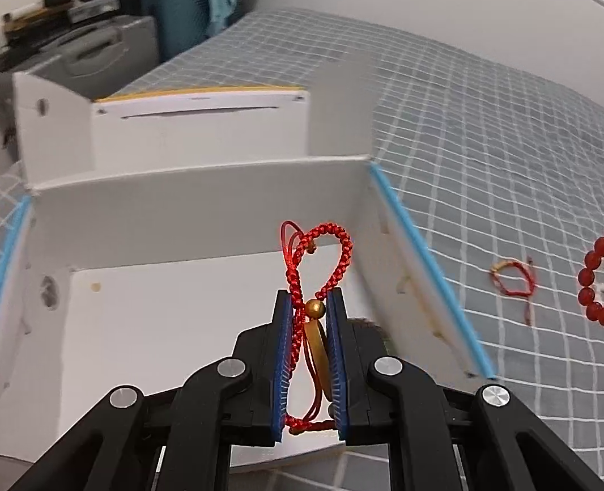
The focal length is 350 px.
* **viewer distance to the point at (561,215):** 19.9 in
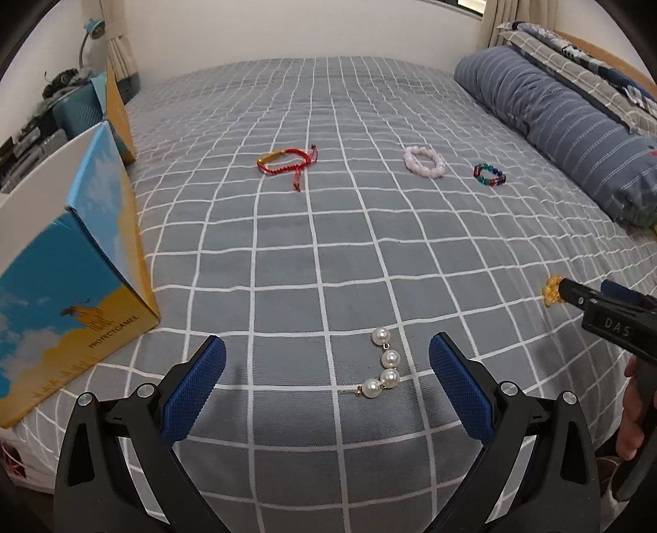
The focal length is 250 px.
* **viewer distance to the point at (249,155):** 12.2 in
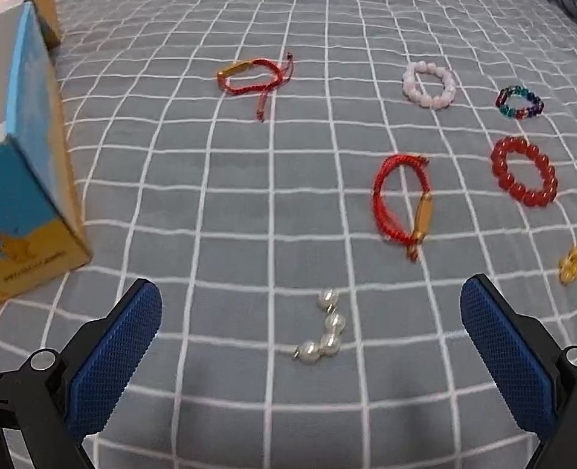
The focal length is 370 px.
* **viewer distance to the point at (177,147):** 11.3 in
